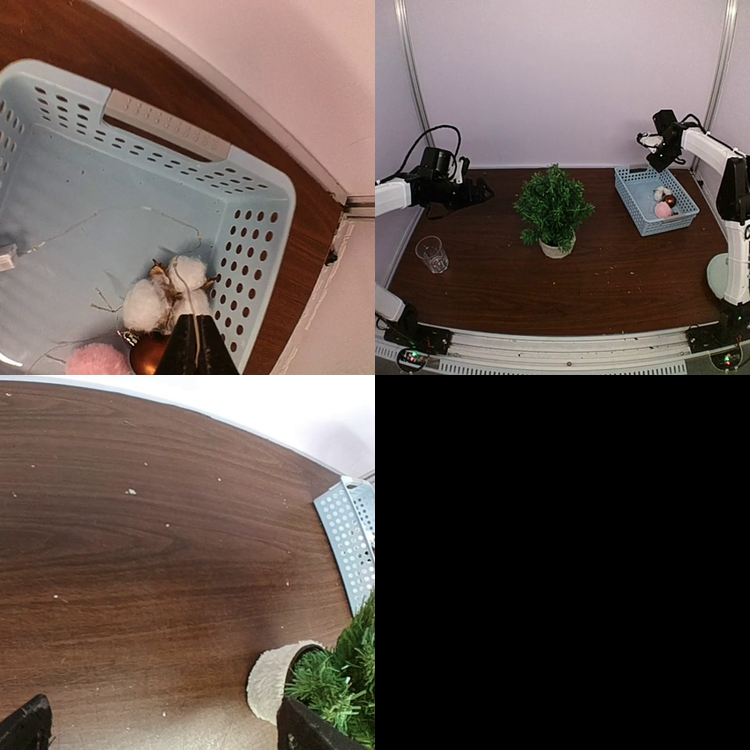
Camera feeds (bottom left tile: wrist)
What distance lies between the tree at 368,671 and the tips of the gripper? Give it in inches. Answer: 5.2
